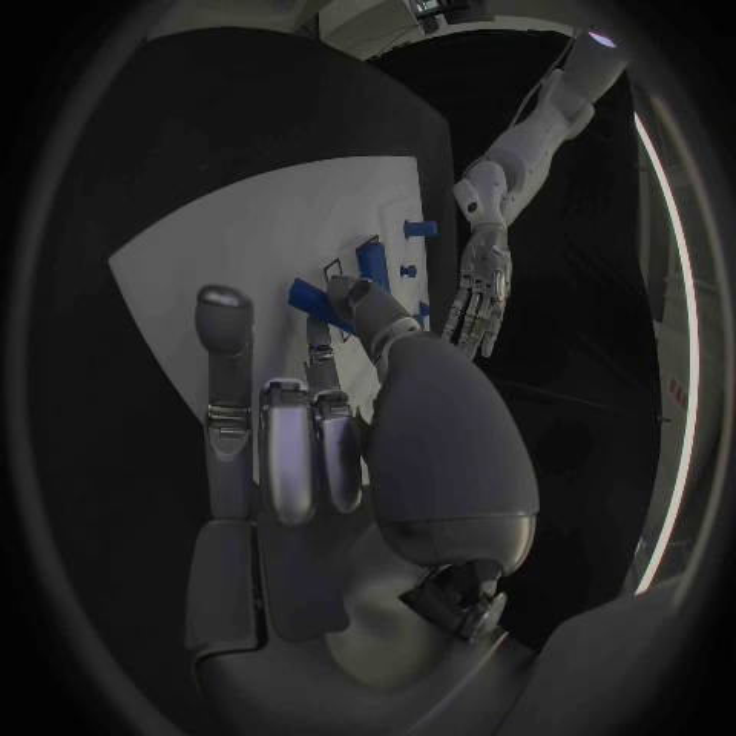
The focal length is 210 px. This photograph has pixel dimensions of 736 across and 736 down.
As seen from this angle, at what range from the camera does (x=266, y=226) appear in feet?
0.378

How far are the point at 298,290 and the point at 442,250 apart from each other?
44.7 centimetres

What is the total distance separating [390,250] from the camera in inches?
9.18

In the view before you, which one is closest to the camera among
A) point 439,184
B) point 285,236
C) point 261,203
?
point 261,203

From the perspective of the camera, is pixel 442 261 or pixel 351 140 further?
pixel 442 261

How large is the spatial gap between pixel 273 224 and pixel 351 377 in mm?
140

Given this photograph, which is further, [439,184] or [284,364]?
[439,184]

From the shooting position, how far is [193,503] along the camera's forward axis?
0.313ft

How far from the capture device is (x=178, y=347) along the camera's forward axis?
0.083 metres

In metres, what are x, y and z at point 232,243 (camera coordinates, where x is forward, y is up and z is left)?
(0.099, 0.059, 0.076)

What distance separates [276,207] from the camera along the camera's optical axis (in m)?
0.118

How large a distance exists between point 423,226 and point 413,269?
49mm

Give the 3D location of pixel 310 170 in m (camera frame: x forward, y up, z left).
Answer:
(0.133, 0.125, 0.040)

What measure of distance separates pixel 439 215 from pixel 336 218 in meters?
0.362

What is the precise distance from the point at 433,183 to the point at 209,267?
440 millimetres

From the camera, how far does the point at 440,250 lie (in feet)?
1.447

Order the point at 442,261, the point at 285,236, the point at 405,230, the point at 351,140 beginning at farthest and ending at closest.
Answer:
the point at 442,261
the point at 405,230
the point at 351,140
the point at 285,236

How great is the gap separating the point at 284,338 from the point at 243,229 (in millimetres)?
66

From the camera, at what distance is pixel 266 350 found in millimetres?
131

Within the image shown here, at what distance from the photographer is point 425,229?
23.7cm

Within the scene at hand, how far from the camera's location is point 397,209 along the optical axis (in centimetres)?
23.8

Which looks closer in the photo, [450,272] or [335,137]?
[335,137]

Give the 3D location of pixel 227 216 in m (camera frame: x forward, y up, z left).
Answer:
(0.093, 0.071, 0.078)
